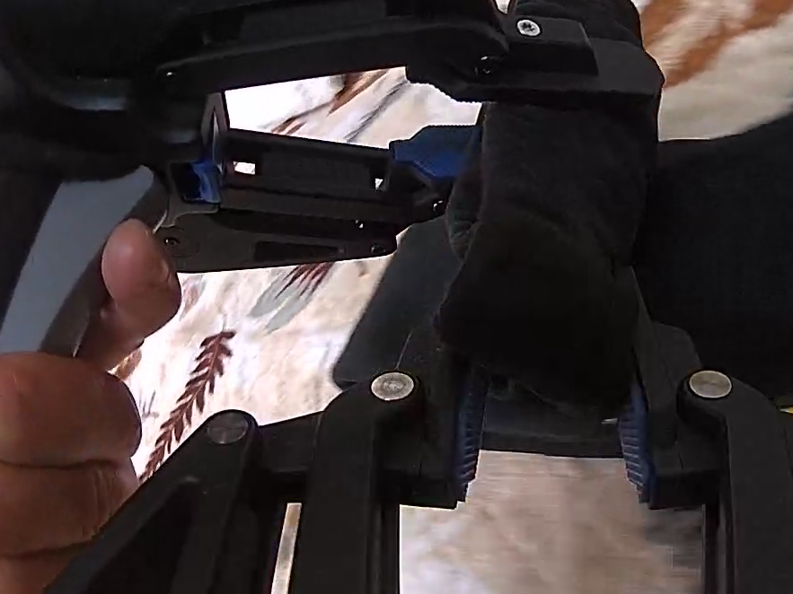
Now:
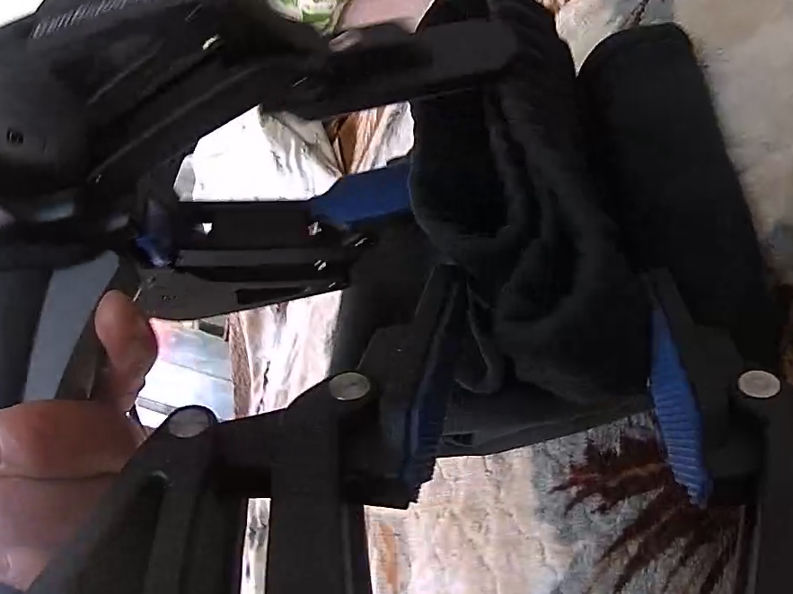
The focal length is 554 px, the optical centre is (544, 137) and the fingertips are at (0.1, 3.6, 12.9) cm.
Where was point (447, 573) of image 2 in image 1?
[464, 579]
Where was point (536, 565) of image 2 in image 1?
[636, 588]
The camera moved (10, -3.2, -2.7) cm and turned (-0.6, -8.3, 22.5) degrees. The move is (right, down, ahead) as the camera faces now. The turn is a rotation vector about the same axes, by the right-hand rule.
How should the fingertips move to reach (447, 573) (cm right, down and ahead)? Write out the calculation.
Match in image 1: (464, 579)
Lens distortion: too large to triangulate
Estimated depth ≈ 18.5 cm
Right of the camera ≈ -4.3 cm
Down from the camera ≈ 19.3 cm
Offset = (right, down, depth) - fingertips = (-4.3, 19.3, 18.5) - (0.1, 3.6, 12.9) = (-4.4, 15.7, 5.6) cm
Is that point where the fingertips would close? no
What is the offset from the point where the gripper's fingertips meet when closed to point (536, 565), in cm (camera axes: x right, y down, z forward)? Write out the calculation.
Match in image 1: (636, 588)
Lens distortion: too large to triangulate
Estimated depth ≈ 14.7 cm
Right of the camera ≈ -0.3 cm
Down from the camera ≈ 14.6 cm
Offset = (right, down, depth) - fingertips = (-0.3, 14.6, 14.7) - (0.1, 3.6, 12.9) = (-0.4, 11.0, 1.8) cm
Is that point where the fingertips would close? no
